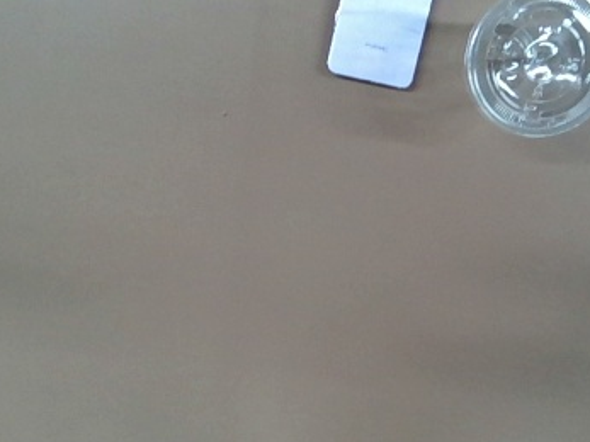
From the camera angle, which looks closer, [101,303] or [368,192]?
[368,192]

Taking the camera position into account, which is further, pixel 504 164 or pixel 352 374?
pixel 352 374

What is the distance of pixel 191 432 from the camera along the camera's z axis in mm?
683

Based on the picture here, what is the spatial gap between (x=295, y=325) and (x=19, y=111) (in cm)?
32.5

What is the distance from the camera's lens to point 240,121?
1.967 feet

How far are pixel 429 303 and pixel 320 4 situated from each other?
11.44 inches

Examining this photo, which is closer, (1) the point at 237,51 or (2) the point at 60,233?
(1) the point at 237,51

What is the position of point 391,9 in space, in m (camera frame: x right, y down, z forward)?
(0.082, -0.177, 0.555)

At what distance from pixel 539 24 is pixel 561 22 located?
14 mm

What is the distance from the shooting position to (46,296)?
2.163ft

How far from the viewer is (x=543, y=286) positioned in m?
0.609

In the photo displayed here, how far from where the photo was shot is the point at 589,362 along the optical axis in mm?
623

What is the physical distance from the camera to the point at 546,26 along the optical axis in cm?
42.6

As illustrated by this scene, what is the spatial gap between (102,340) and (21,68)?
27.0 centimetres

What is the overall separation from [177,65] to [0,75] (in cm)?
16.4

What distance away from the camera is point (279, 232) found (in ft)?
2.038

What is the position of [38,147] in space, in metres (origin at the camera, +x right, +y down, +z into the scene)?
(-0.238, -0.068, 0.622)

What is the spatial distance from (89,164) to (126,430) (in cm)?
28.3

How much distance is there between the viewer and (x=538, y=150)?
0.581 metres

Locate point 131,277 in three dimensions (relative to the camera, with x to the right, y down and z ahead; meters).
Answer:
(-0.159, 0.056, 0.646)

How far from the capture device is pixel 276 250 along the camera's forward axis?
626mm
